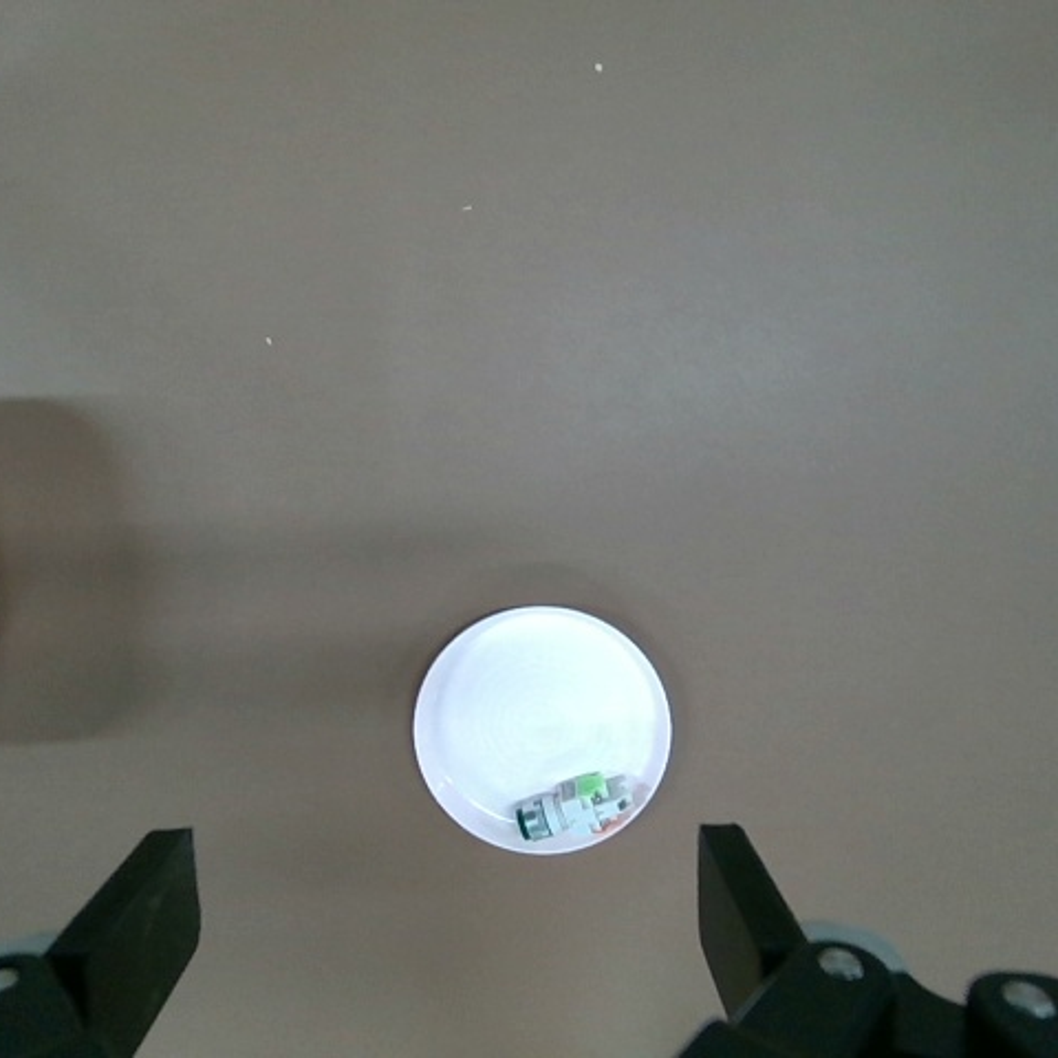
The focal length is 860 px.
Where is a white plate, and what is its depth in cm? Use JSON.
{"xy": [538, 699], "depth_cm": 61.8}
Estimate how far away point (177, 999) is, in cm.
66.4
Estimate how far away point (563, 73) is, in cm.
57.5
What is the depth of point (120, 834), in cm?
65.0
